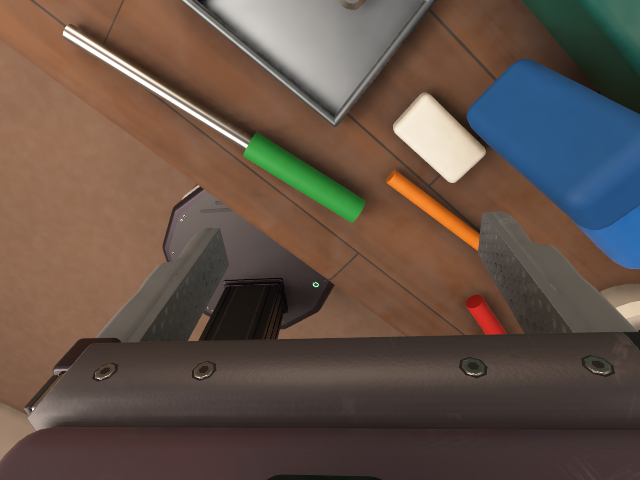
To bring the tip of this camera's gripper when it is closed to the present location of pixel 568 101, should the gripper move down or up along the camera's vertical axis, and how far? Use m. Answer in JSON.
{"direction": "up", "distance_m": 0.085}

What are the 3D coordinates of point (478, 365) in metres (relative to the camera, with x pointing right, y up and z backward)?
(0.028, -0.022, -0.067)

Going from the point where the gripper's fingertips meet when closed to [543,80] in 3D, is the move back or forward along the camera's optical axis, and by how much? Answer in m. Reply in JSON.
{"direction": "forward", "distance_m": 0.084}

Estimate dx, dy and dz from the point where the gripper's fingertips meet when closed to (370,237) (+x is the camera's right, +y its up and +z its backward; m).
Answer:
(0.046, 0.003, -0.265)

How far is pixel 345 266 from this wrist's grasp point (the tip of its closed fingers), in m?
0.289

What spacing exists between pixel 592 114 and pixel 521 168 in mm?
46

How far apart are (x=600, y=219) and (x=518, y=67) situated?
0.124 metres

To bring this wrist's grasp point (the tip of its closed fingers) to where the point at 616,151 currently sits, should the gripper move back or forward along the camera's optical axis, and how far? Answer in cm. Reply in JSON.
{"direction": "forward", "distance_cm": 3.4}

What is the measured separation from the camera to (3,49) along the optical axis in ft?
3.615

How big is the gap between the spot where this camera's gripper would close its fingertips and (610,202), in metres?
0.158

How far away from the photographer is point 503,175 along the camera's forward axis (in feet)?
1.257

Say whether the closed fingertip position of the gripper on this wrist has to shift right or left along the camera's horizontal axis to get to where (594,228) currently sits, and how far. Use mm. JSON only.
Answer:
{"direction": "right", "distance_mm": 155}

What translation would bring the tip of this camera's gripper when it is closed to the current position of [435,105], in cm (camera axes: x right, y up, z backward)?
(9.2, 12.2, -17.3)

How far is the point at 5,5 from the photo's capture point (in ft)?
1.128

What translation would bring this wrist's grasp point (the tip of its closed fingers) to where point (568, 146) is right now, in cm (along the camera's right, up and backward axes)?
(13.3, 5.5, -5.4)

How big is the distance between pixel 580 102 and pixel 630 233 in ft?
0.375

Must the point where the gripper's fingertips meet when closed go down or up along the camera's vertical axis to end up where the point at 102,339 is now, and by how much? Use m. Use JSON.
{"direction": "down", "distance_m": 0.026}

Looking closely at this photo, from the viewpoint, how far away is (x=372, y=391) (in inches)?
2.53

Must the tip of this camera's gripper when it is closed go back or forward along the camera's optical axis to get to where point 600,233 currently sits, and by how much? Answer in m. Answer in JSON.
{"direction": "forward", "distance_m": 0.109}

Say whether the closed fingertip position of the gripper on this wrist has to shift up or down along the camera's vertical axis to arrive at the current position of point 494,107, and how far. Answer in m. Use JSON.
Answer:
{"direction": "up", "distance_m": 0.096}
